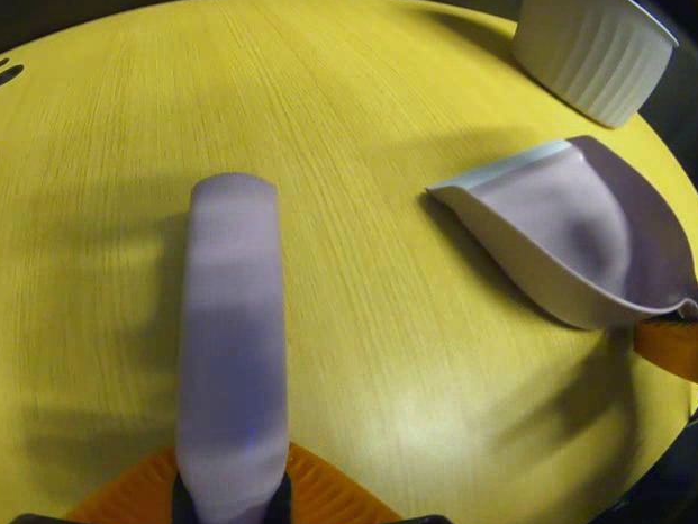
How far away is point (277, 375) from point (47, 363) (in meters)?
0.14

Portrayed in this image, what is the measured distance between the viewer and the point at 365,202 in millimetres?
221

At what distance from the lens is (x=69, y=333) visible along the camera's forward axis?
0.15m

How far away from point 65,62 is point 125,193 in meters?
0.27

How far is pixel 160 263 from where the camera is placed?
17.7 centimetres

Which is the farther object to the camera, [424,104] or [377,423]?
[424,104]

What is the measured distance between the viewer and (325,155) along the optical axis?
0.23 m

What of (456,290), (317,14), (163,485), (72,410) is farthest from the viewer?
(317,14)

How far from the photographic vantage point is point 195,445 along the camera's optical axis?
3.47 inches

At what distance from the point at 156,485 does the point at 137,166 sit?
21.4 centimetres

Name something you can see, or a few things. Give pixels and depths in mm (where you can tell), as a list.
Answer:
- yellow table (48, 264): 161 mm
- pale broom (234, 319): 109 mm
- bin (588, 41)
- dustpan (570, 236)

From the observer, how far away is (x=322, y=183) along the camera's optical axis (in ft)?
0.73

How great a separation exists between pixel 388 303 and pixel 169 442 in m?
0.14

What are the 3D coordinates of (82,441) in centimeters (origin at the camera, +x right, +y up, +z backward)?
(-12.9, -10.8, -12.5)

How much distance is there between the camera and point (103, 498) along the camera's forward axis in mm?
67

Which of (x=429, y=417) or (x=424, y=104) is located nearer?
(x=429, y=417)

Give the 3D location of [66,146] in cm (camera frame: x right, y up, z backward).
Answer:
(-20.5, 10.9, -20.0)

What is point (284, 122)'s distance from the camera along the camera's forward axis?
9.43 inches
